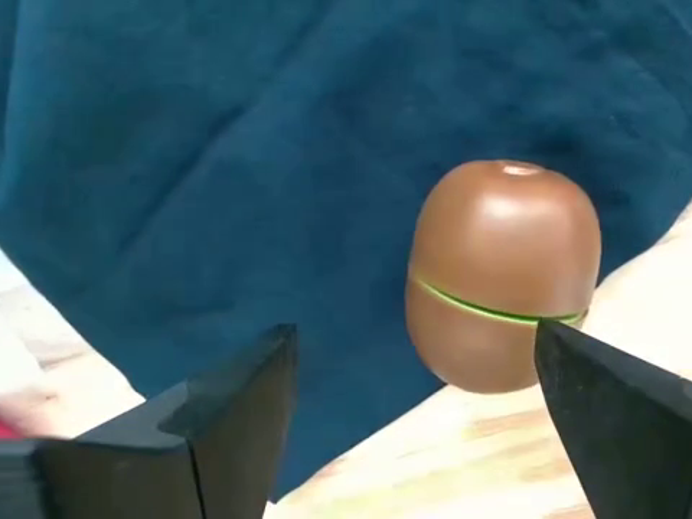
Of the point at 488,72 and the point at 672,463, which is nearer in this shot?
the point at 672,463

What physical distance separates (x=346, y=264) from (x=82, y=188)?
0.272 feet

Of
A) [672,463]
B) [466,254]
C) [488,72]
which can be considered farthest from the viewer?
[488,72]

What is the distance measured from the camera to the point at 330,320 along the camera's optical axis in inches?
6.71

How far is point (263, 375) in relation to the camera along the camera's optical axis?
3.24 inches

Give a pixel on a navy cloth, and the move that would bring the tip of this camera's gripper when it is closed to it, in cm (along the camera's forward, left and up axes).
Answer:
(268,172), offset (4.5, 4.3, 4.7)

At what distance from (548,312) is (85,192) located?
134 millimetres

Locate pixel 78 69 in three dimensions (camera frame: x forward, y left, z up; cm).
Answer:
(13.0, 7.2, 5.1)

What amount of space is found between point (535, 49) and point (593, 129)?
0.029 m

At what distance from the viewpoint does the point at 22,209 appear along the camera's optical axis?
142 millimetres

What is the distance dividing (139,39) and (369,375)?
13.2 cm

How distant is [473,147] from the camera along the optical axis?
0.144m

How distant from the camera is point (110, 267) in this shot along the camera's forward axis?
0.537 feet

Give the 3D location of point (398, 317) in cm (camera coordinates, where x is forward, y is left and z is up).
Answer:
(16.7, -1.9, -2.1)

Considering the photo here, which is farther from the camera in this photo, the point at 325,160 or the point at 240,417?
the point at 325,160

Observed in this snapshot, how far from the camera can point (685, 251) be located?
0.147 m

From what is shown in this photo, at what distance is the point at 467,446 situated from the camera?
0.615 ft

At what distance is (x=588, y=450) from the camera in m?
0.081
